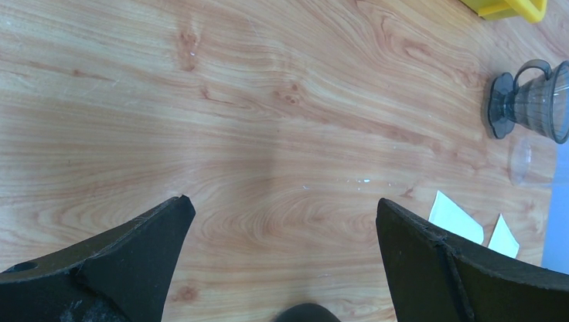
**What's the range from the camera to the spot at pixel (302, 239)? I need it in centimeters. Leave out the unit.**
29.3

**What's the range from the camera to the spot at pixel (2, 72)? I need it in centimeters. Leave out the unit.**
16.7

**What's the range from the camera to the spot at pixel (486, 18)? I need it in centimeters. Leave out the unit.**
44.5

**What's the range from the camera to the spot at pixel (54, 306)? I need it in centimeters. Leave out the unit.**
6.2

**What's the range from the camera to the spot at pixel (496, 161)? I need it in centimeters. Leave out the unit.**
51.4

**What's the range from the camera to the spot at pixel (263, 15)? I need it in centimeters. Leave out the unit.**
25.2

